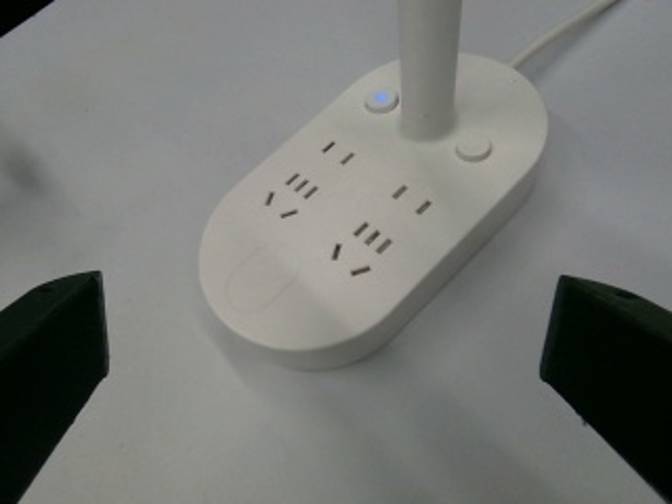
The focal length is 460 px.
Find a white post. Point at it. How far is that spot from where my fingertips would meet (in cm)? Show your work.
Where the fingertips would meet: pixel (312, 278), depth ~ 11.2 cm
White post: pixel (421, 26), depth ~ 15.9 cm
Ahead = object depth - fingertip depth = 15.9 - 11.2 = 4.7 cm
Right of the fingertips ~ 4.2 cm
Down from the fingertips ~ -8.5 cm
Straight-line distance = sqrt(ahead**2 + right**2 + down**2) = sqrt(4.7**2 + 4.2**2 + (-8.5)**2) = 10.6 cm
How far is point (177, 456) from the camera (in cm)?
19.9
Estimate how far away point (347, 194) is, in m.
0.20
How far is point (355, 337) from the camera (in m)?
0.17
